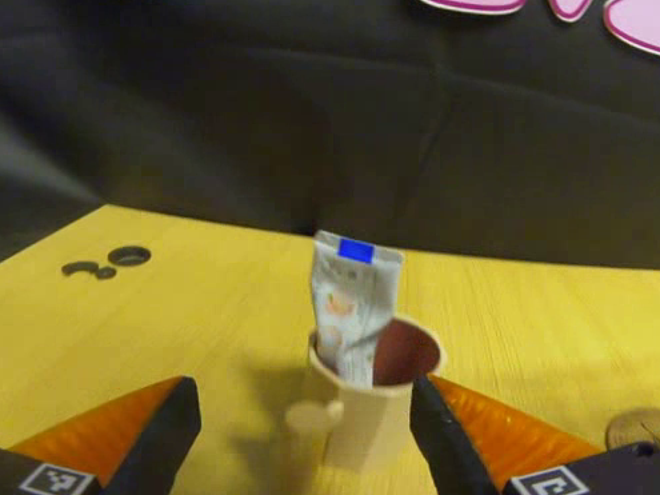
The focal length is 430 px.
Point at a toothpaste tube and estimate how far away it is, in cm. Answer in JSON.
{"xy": [356, 268], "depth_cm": 19.9}
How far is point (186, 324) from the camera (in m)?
0.354
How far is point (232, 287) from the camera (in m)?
0.423
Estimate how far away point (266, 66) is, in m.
0.431
